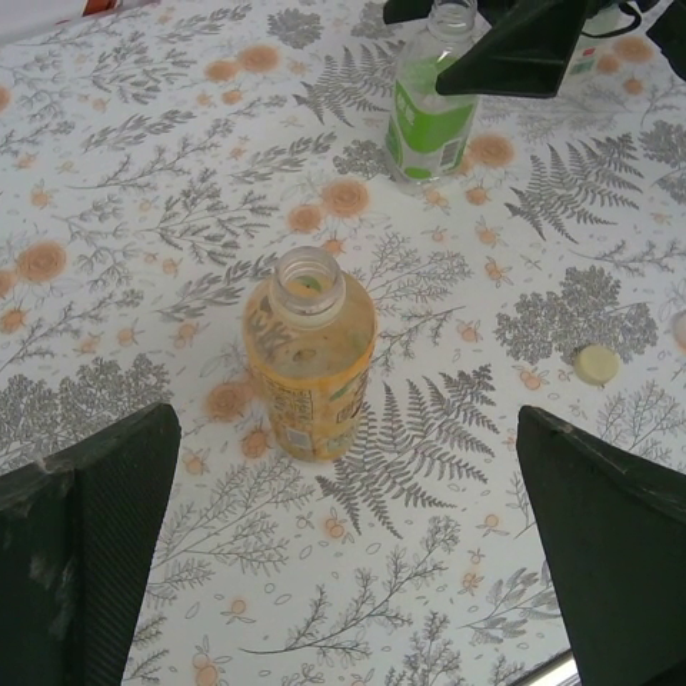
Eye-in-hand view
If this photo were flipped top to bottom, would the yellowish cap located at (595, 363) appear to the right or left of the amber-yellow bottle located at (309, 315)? right
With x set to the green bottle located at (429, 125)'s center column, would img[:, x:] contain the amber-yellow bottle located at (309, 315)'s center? no
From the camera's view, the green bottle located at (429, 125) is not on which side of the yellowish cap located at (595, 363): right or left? right
